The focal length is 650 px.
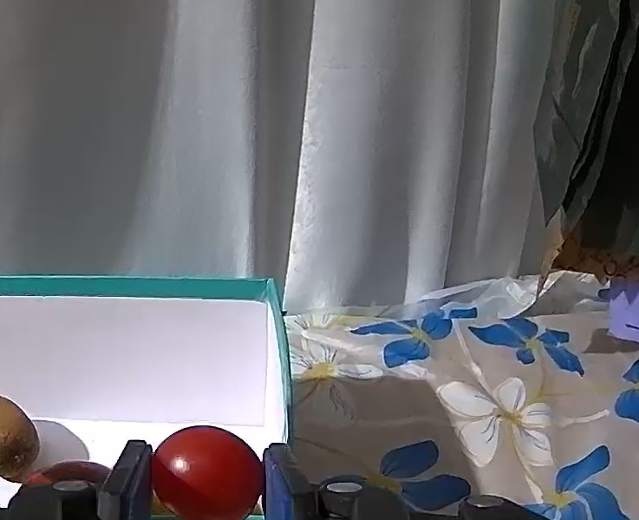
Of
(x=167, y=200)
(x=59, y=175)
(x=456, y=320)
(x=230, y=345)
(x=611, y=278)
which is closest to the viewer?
(x=230, y=345)

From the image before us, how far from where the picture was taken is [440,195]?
1.885 ft

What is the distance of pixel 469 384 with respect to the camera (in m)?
0.487

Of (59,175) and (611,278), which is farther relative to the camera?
(59,175)

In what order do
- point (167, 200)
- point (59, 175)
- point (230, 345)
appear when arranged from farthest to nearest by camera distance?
point (167, 200)
point (59, 175)
point (230, 345)

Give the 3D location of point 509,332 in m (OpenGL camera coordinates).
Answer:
(0.175, -0.064, -0.573)

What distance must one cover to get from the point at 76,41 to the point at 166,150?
0.116 meters

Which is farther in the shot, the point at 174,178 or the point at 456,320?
the point at 456,320

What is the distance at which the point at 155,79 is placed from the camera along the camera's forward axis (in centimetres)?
48.7

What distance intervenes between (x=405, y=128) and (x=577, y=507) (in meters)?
0.330

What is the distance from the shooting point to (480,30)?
0.524 meters

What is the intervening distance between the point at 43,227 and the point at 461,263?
0.385 m

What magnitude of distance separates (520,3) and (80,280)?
427 millimetres

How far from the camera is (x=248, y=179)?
20.99 inches

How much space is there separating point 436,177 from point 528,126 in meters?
0.105

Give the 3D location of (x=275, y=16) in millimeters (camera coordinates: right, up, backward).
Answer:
(-30, 195, -491)

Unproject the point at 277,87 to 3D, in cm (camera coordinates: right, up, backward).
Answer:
(-3.2, 14.1, -51.5)

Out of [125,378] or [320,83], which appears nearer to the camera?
[125,378]

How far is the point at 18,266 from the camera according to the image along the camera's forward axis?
499mm

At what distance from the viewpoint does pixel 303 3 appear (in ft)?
1.619

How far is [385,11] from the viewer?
49.5 centimetres

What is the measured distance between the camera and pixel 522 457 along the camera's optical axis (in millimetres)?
407

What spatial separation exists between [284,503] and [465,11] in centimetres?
49.3
